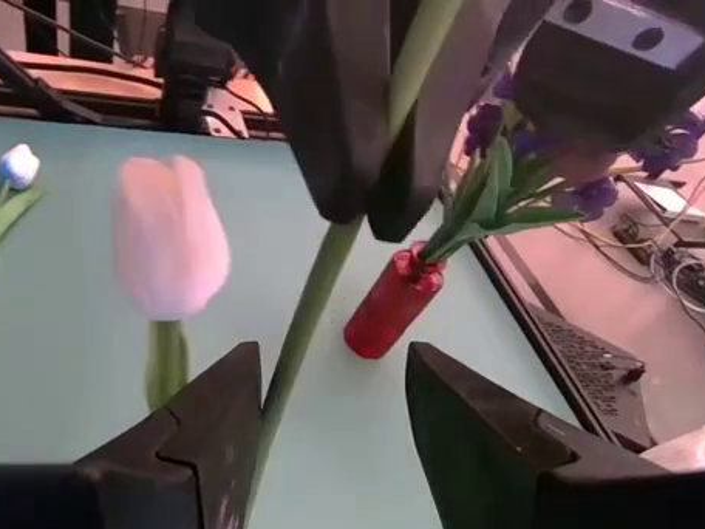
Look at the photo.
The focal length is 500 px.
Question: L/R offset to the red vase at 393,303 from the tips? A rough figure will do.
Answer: Right: 0.08 metres

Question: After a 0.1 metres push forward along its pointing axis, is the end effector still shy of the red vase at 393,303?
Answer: Yes

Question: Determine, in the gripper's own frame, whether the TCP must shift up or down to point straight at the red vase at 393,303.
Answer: Down

